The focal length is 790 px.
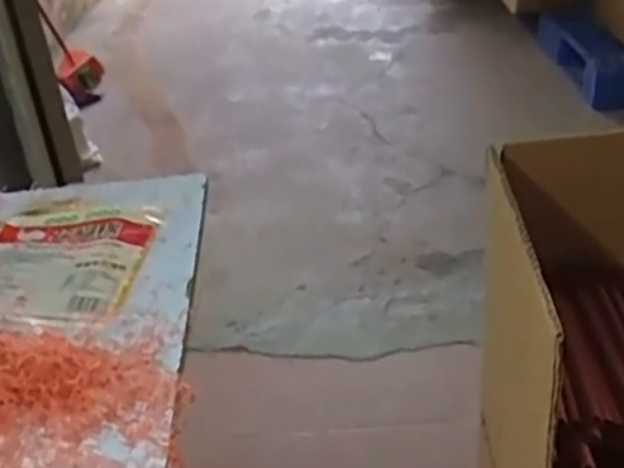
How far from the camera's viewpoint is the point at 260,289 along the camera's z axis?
1.839 m

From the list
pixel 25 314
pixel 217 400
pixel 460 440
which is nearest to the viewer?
pixel 25 314

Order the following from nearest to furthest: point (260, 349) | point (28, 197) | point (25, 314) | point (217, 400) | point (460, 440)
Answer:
point (25, 314)
point (28, 197)
point (460, 440)
point (217, 400)
point (260, 349)

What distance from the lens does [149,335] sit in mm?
604

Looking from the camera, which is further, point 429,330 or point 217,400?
point 429,330

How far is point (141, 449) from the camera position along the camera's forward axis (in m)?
0.505

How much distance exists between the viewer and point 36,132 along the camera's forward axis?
1.609 m

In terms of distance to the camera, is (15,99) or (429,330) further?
(429,330)

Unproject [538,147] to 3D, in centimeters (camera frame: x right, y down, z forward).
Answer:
(19.3, -7.4, 68.0)

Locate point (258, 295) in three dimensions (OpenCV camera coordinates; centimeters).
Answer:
(-12.2, 14.1, 182.2)

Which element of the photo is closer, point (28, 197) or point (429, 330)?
point (28, 197)

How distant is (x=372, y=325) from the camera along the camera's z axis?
1833mm

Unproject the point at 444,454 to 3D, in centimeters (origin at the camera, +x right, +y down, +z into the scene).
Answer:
(24.1, 40.0, 144.0)

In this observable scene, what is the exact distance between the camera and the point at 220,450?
4.864 feet

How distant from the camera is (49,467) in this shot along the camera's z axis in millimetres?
498

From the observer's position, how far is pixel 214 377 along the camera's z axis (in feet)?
5.503

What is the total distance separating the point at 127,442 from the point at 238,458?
0.996m

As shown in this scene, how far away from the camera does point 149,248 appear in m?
0.712

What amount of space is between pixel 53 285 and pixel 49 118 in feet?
3.557

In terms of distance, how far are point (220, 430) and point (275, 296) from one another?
393mm

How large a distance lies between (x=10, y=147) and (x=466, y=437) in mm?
1042

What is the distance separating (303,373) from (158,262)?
1013 mm

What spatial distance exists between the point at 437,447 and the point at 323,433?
0.705 ft
